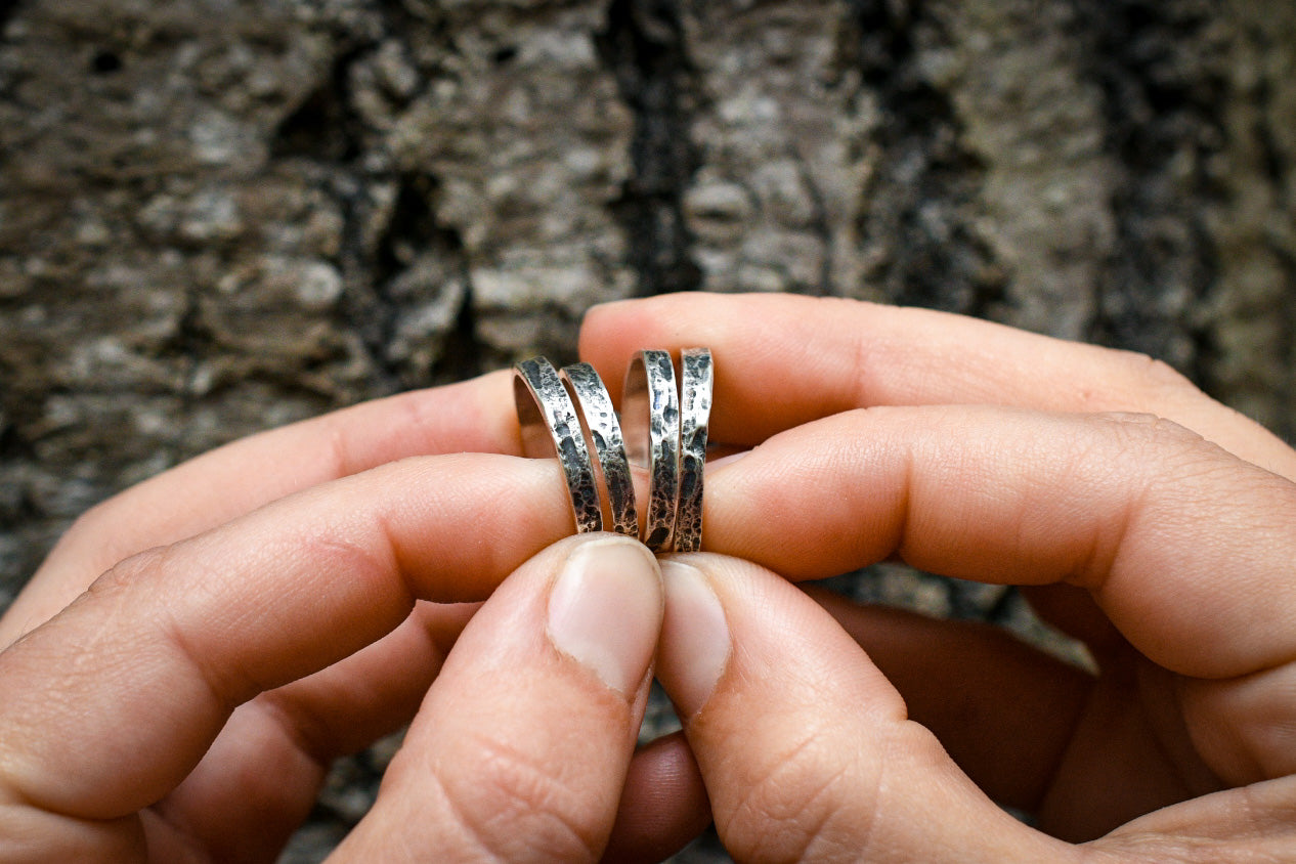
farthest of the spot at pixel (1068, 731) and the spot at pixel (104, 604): the spot at pixel (1068, 731)
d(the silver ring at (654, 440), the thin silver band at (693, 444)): 0.4 centimetres
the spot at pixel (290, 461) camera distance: 12.7 centimetres
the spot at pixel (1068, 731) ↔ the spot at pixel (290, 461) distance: 9.9 centimetres
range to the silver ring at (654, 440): 10.3 centimetres
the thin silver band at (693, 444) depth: 10.4 centimetres
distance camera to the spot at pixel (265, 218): 13.4 centimetres
